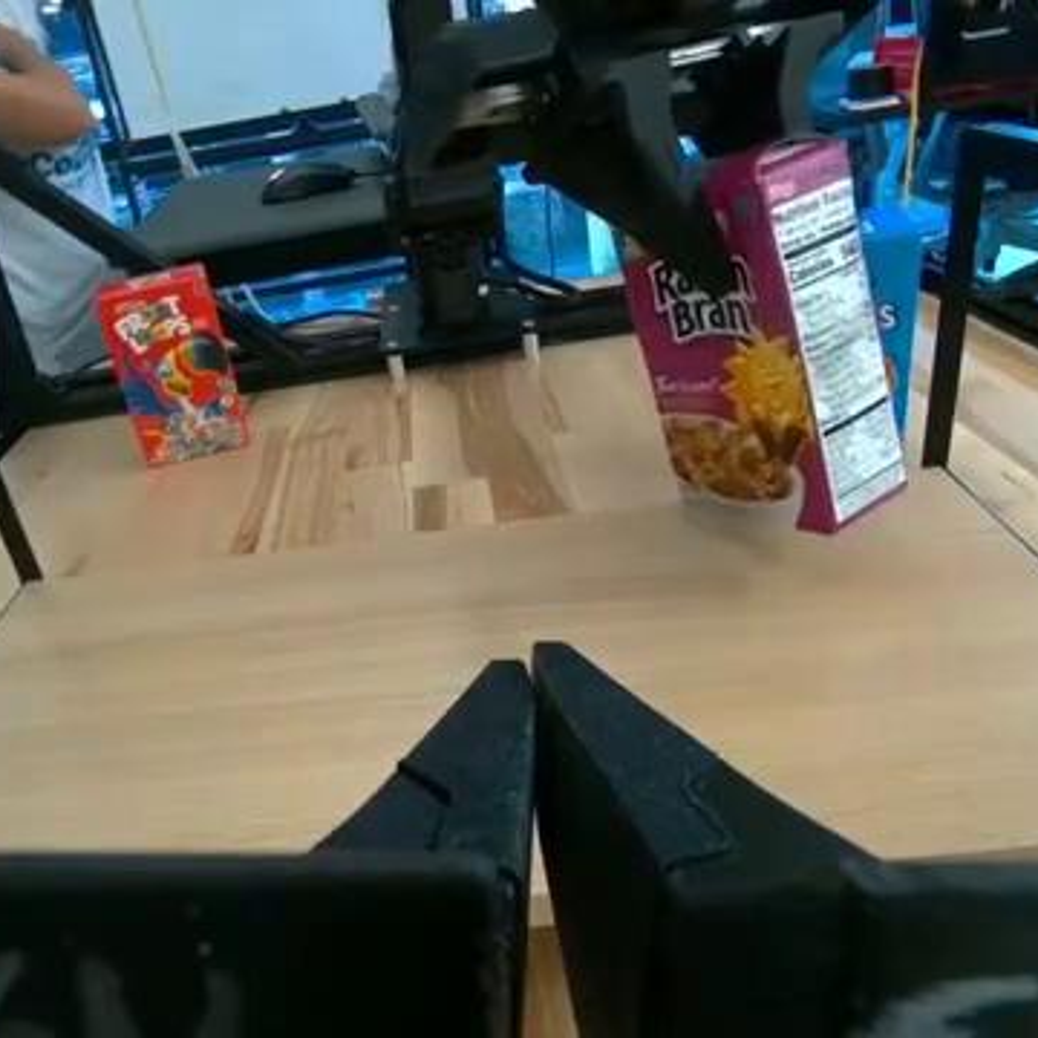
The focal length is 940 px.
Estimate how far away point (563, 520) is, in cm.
40.0
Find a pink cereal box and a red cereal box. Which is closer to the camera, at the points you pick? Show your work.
Pink cereal box: at (765, 361), depth ≈ 30.7 cm
Red cereal box: at (157, 312), depth ≈ 60.8 cm
Comparison: 30.7 < 60.8
Answer: pink cereal box
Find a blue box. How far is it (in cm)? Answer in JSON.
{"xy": [889, 229], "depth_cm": 43.3}
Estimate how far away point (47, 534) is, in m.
0.575
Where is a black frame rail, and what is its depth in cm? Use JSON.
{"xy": [1004, 145], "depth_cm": 32.0}
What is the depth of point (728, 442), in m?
0.336
